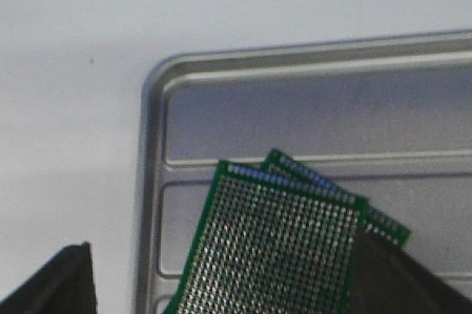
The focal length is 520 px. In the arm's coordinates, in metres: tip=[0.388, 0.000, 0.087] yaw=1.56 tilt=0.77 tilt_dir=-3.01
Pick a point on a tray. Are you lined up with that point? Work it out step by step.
Tray: at (431, 126)
Spot straight below the gripper: (255, 308)
Error right in the picture ~ 0.072 m
Error up in the picture ~ 0.067 m
Picture right, in the arm's axes = (cos(yaw), sin(yaw)) = (cos(1.56), sin(1.56)) = (0.011, 1.000)
Picture up, in the arm's axes = (-sin(yaw), cos(yaw)) = (-1.000, 0.011)
Move = error right * picture right + error up * picture up = 0.072 * (0.011, 1.000) + 0.067 * (-1.000, 0.011) = (-0.066, 0.073) m
New position = tip + move = (0.388, 0.000) + (-0.066, 0.073) = (0.322, 0.073) m
Length of the move = sqrt((-0.066)**2 + 0.073**2) = 0.098 m
Lined up (within 0.02 m)? 0.098 >= 0.02, so no
